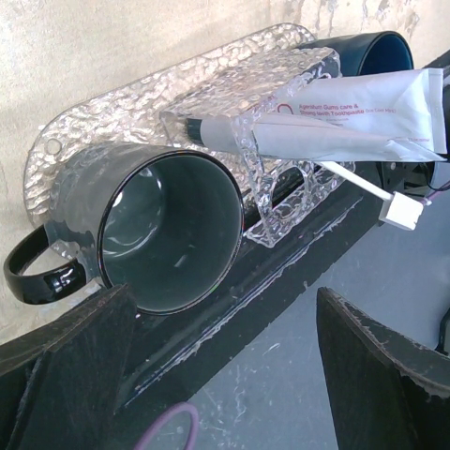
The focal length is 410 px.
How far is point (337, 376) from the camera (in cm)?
11.3
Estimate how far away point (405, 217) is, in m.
0.301
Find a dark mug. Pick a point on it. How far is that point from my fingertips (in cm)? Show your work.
Where the fingertips would meet: at (225, 294), depth ≈ 14.8 cm
Dark mug: at (147, 201), depth ≈ 28.0 cm
Forward = object depth - fingertip depth = 28.0 - 14.8 = 13.2 cm
Right of the fingertips ≈ -6.0 cm
Down from the fingertips ≈ -4.2 cm
Straight-line distance = √(forward² + right² + down²) = √(13.2² + (-6.0)² + (-4.2)²) = 15.1 cm
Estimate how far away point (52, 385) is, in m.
0.083
